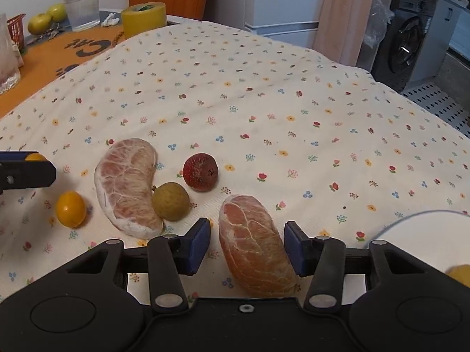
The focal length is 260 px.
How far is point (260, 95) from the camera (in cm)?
26.2
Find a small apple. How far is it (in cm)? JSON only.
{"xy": [58, 13], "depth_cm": 48.2}
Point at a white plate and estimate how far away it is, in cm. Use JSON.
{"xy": [446, 239], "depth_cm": 13.6}
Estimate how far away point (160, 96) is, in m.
0.26
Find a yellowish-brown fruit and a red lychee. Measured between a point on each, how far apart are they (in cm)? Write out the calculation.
Yellowish-brown fruit: pixel (169, 200), depth ≈ 15.9 cm
Red lychee: pixel (200, 171), depth ≈ 17.8 cm
Difference in the image plane ≈ 2.4 cm
Depth difference = 17.8 − 15.9 = 1.9 cm
Distance = √(difference in the image plane² + depth difference²) = √(2.4² + 1.9²) = 3.1 cm
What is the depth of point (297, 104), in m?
0.27
